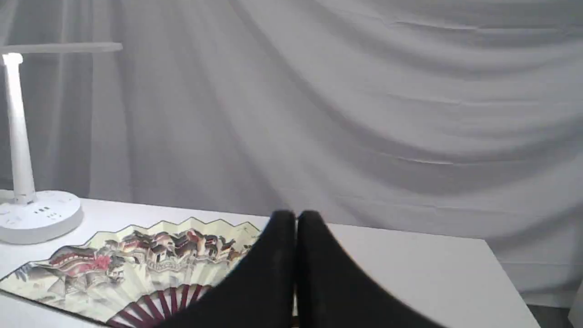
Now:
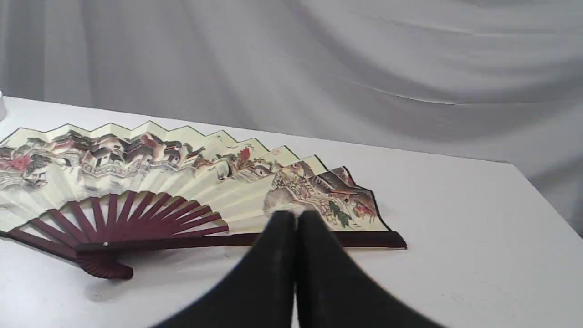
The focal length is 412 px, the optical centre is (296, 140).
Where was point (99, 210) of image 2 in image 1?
[164, 301]
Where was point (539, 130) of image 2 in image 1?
[533, 185]
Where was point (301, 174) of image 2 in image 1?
hidden
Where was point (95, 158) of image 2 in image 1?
[155, 254]
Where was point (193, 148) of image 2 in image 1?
[226, 240]
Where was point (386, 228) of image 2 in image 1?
hidden
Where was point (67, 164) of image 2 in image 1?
[136, 261]
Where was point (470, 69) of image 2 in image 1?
[464, 133]
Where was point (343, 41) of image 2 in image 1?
[349, 114]
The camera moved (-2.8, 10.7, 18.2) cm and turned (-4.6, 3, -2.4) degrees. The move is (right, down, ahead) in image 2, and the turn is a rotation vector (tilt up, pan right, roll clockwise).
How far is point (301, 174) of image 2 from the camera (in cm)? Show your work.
Match in image 1: hidden, so can't triangulate
Depth ≈ 56.6 cm
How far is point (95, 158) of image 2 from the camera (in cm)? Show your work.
Match in image 1: (155, 254)
Lens distortion: small
Corrected for the turn = (155, 254) rotated by (4.6, -3, 2.4) degrees = (129, 215)
Shift in y = 215 − 158 = 57 px
Pixels from centre = 215 − 140 = 75 px
Depth = (focal length × move down − pixels from centre × move ahead) / shift = (412 × 10.7 − 75 × 18.2) / 57 = (4408.4 − 1365) / 57 = 3043.4 / 57 = 53.4 cm
